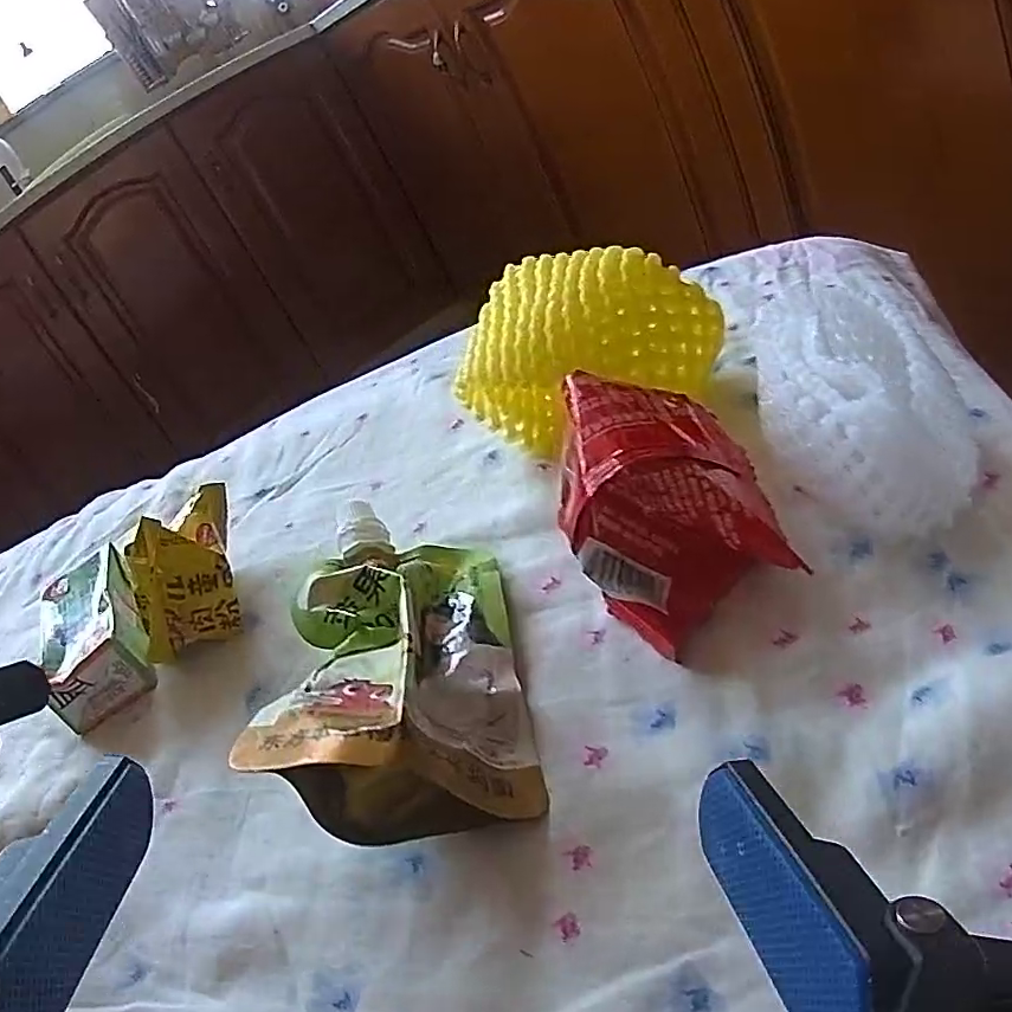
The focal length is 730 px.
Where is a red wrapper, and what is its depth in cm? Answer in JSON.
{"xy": [665, 514], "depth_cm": 18.4}
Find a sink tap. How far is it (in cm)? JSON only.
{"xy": [1, 150], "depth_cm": 134.2}
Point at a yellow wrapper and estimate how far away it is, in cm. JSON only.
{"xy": [179, 573], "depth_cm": 28.3}
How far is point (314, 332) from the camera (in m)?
1.489
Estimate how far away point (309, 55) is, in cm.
120.1
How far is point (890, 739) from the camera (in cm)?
14.3
